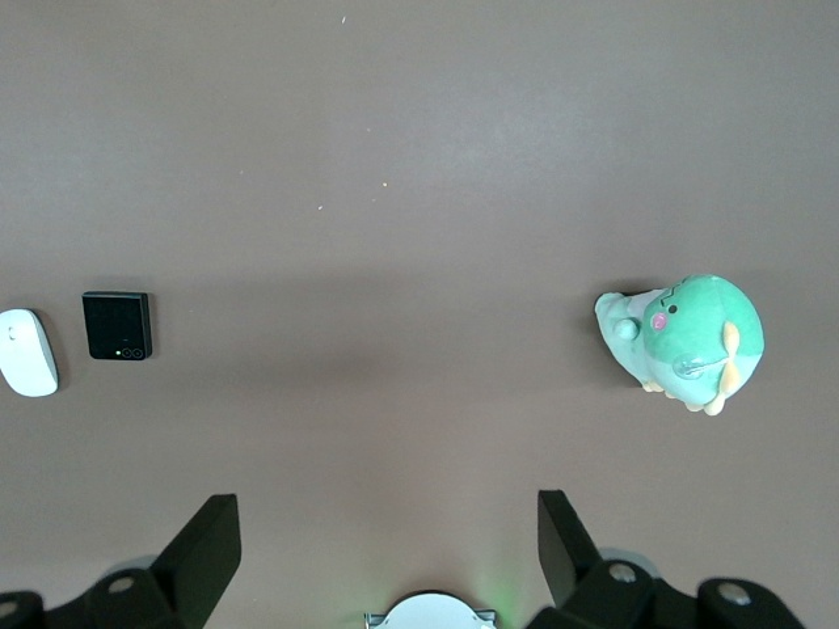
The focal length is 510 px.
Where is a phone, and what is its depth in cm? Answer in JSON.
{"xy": [117, 326], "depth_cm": 61.0}
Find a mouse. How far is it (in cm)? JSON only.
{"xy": [28, 351], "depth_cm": 61.2}
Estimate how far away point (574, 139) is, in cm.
57.3
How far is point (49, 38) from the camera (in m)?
0.552
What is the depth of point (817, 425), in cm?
65.3
